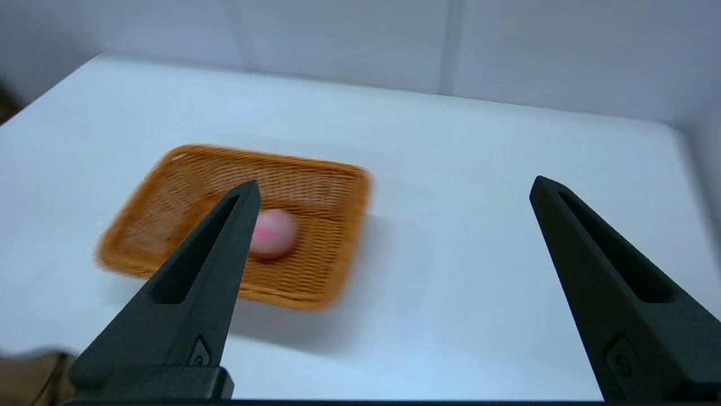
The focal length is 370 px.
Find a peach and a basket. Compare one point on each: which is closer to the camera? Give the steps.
Peach: at (275, 232), depth ~ 45.5 cm
Basket: at (186, 186), depth ~ 52.4 cm
Compare the depths: 45.5 < 52.4
Closer to the camera: peach
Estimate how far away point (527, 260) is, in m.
0.452
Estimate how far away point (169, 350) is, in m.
0.067
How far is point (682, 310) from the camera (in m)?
0.076
